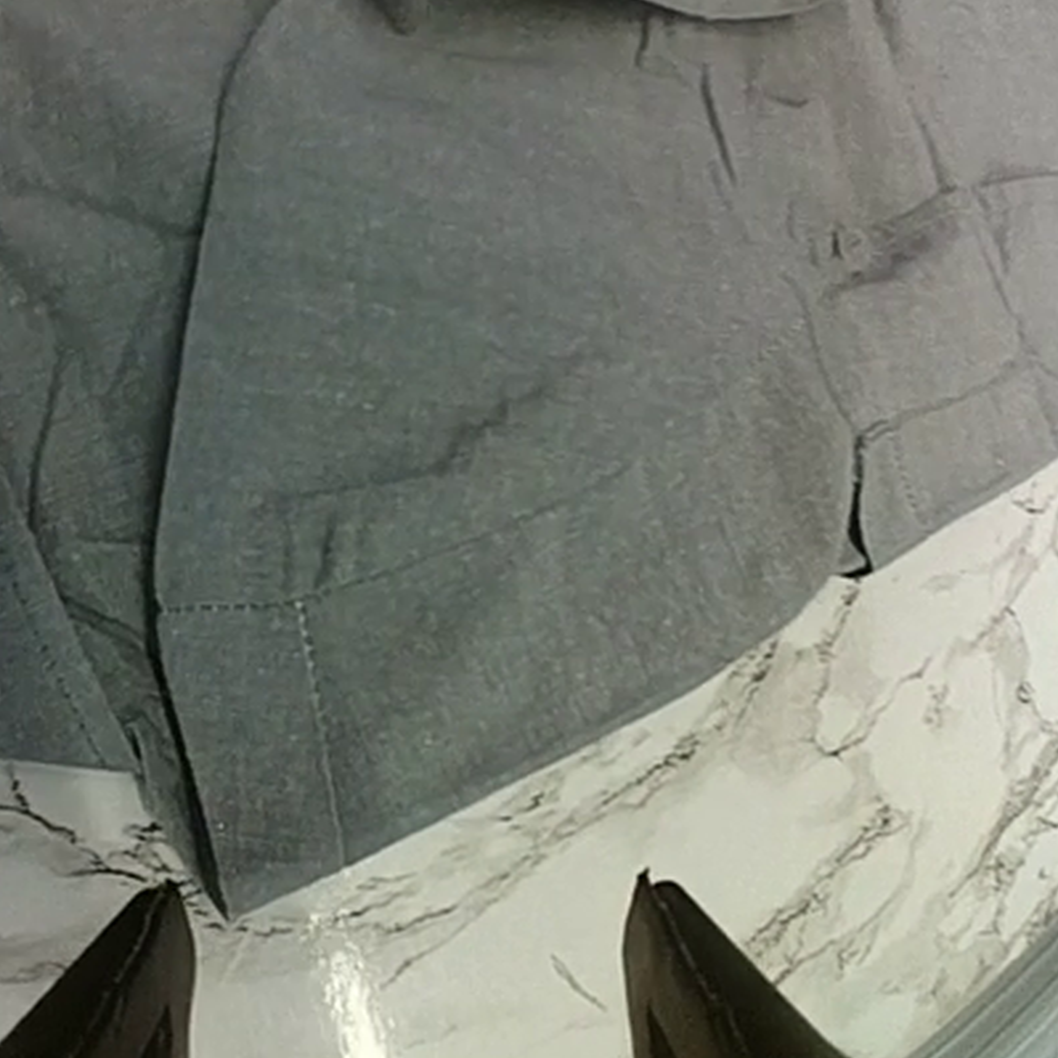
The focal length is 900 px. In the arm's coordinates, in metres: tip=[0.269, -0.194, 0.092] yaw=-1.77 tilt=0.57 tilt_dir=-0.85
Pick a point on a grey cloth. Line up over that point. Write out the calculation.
Grey cloth: at (359, 285)
Going straight down, the gripper lands at: (272, 759)
Offset right in the picture ~ 0.018 m
Offset up in the picture ~ 0.088 m
Picture right, in the arm's axes = (cos(yaw), sin(yaw)) = (cos(-1.77), sin(-1.77)) = (-0.198, -0.980)
Picture up, in the arm's axes = (-sin(yaw), cos(yaw)) = (0.980, -0.198)
Move = offset right * picture right + offset up * picture up = 0.018 * (-0.198, -0.980) + 0.088 * (0.980, -0.198) = (0.083, -0.035) m
New position = tip + move = (0.269, -0.194) + (0.083, -0.035) = (0.352, -0.229) m
Distance to move = sqrt(0.083**2 + (-0.035)**2) = 0.090 m
Already lined up (within 0.02 m)? 0.090 >= 0.02, so no
